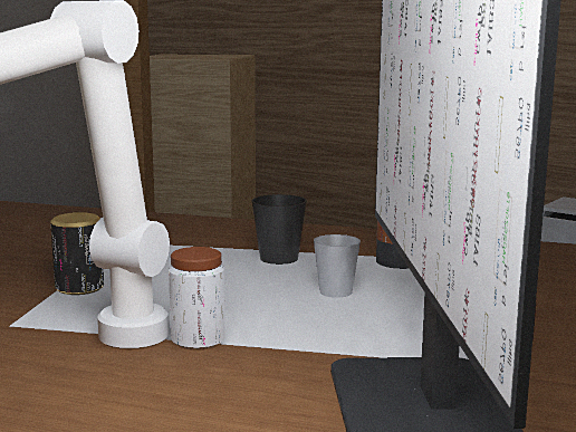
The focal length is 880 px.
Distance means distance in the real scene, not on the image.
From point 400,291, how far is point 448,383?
0.41 meters

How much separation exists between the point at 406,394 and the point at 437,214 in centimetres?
22.0

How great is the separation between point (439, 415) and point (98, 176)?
471mm

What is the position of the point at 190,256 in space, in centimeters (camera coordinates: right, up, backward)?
(-11.9, -4.9, -107.0)

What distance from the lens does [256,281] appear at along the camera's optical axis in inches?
53.20

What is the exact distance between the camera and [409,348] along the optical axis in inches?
43.26

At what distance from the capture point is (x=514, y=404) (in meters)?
0.62

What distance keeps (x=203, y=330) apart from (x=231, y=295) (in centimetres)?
21.8

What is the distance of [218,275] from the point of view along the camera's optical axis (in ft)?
3.51

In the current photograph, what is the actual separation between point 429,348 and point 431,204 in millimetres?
160

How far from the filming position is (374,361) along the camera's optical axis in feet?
3.40

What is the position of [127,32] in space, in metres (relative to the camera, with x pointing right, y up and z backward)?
(-0.179, 0.205, -0.982)

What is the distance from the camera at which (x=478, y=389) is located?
0.97 meters

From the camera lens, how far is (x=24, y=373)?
1.01 meters

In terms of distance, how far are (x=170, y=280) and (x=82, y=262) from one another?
24.7cm

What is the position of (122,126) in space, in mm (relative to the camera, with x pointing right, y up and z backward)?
(-192, 104, -1011)

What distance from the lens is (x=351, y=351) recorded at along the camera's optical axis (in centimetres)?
108.9

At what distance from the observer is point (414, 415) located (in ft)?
2.96
